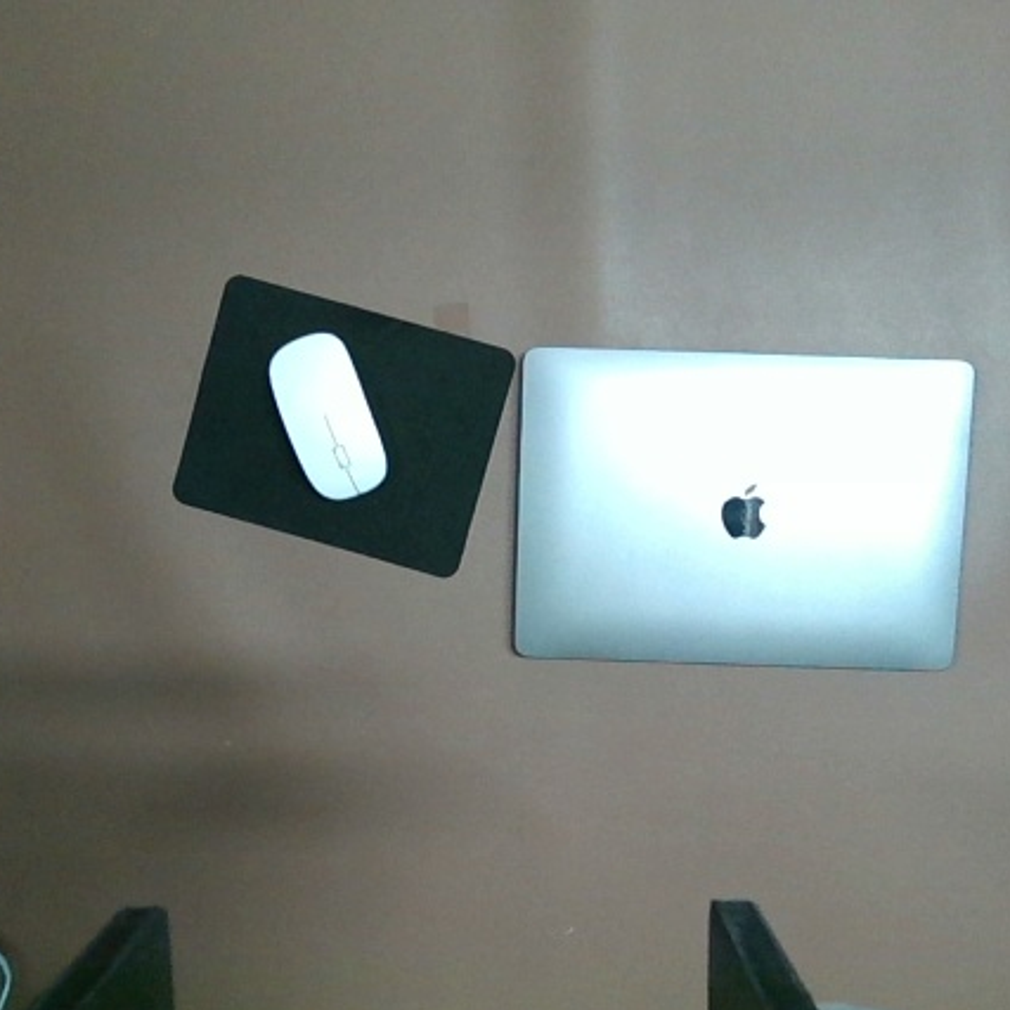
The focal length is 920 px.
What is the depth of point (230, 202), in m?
0.62
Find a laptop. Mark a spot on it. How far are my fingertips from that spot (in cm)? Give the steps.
Where the fingertips would meet: pixel (444, 924), depth ≈ 16.4 cm
Laptop: pixel (743, 509), depth ≈ 62.4 cm
Ahead = object depth − fingertip depth = 62.4 − 16.4 = 46.0 cm
Right of the fingertips ≈ 17.5 cm
Down from the fingertips ≈ -10.9 cm
Distance = √(ahead² + right² + down²) = √(46.0² + 17.5² + (-10.9)²) = 50.4 cm
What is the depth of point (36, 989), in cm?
67.3
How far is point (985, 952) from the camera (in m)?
0.65
